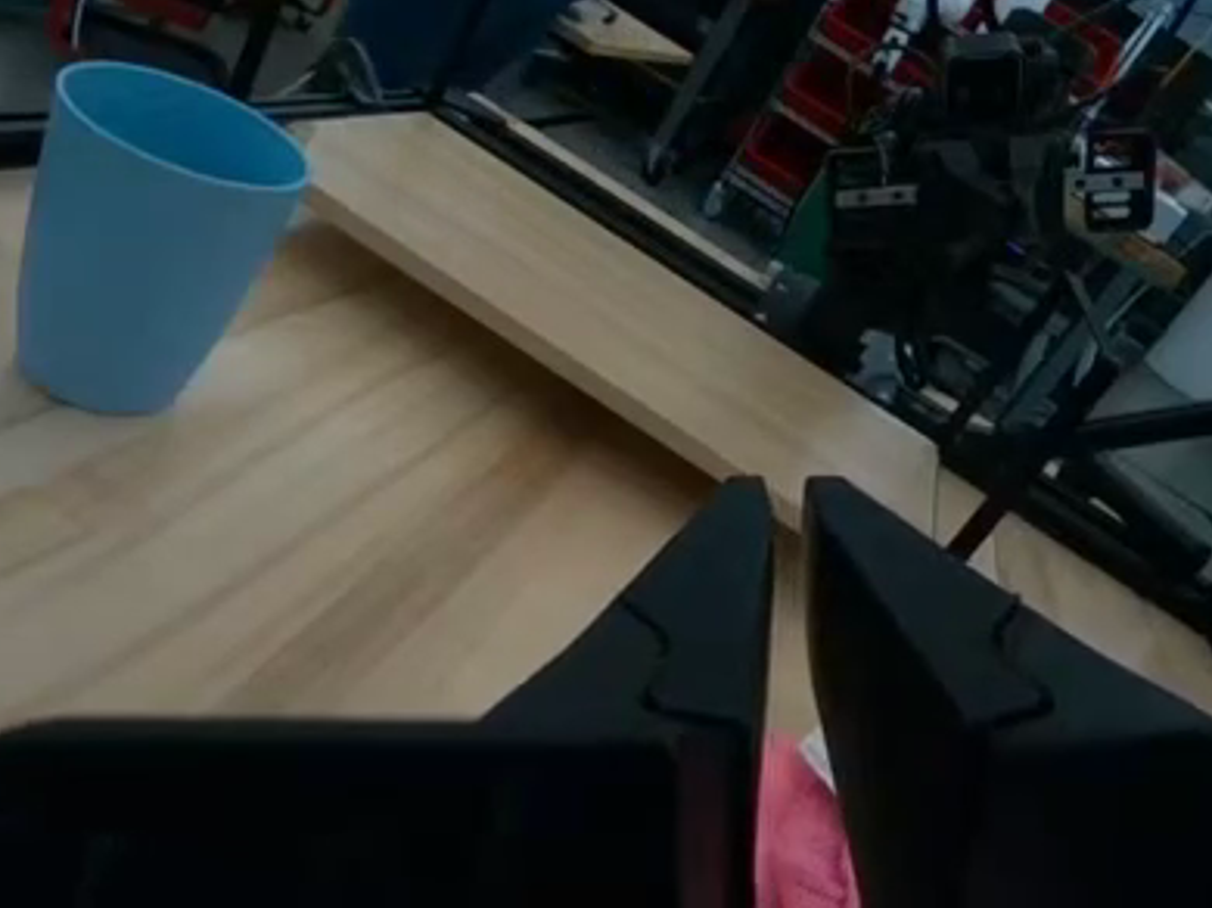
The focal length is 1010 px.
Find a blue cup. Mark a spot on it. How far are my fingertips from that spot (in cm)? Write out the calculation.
Where the fingertips would meet: pixel (796, 533), depth ≈ 11.0 cm
Blue cup: pixel (153, 231), depth ≈ 30.6 cm
Forward = object depth − fingertip depth = 30.6 − 11.0 = 19.6 cm
Right of the fingertips ≈ -17.8 cm
Down from the fingertips ≈ -5.8 cm
Straight-line distance = √(forward² + right² + down²) = √(19.6² + (-17.8)² + (-5.8)²) = 27.1 cm
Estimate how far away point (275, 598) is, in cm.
31.4
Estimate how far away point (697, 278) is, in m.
0.772
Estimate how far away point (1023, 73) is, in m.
0.572
